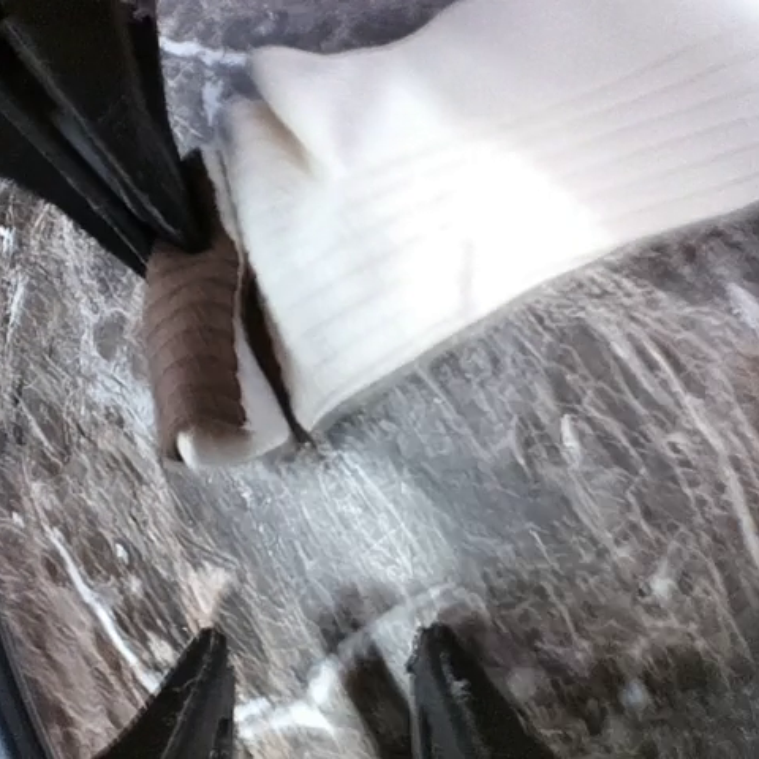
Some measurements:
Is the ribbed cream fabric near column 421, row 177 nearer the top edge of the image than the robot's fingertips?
yes
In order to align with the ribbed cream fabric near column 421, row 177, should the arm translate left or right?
right
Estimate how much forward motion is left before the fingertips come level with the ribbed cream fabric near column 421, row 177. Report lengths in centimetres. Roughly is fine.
5 centimetres
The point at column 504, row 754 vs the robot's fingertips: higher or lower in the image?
lower
